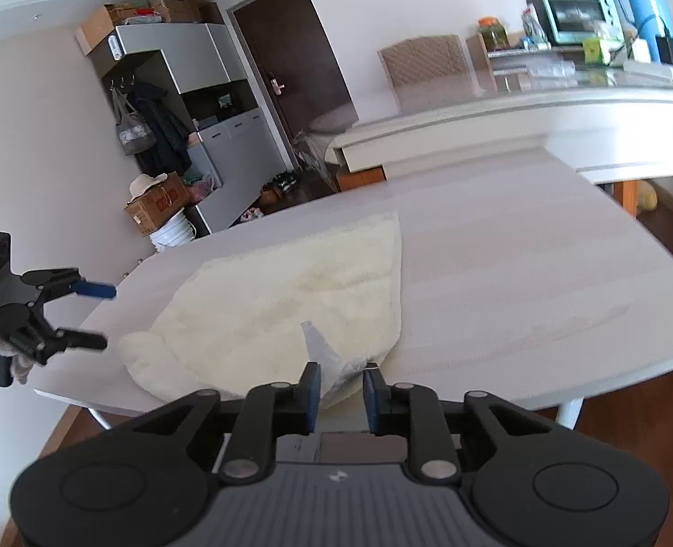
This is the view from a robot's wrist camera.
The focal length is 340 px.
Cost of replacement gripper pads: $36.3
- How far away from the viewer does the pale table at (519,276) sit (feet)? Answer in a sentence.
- The pale table at (519,276) sits 0.7 feet from the camera.
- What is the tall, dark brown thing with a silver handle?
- A door
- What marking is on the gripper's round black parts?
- Thin circular outlines
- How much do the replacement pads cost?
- The replacement gripper pads cost $36.3.
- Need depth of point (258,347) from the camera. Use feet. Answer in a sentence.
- Seen from the camera, point (258,347) lies at a depth of 0.8 feet.
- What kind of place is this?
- A room in a home
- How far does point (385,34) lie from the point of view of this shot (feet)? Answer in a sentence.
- The depth at point (385,34) is 4.9 feet.
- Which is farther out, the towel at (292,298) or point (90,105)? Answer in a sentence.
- Between the towel at (292,298) and point (90,105), the one lying at greater depth is point (90,105).
